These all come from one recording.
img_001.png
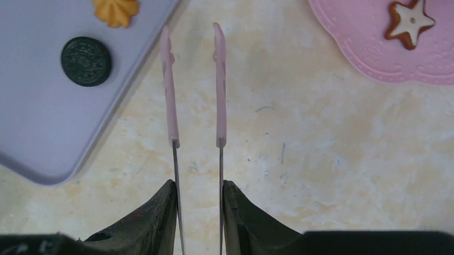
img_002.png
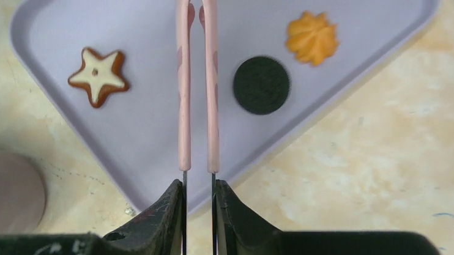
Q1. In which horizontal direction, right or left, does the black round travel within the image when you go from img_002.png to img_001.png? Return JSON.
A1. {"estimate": "left"}

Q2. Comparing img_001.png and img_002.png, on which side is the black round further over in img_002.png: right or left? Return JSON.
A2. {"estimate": "right"}

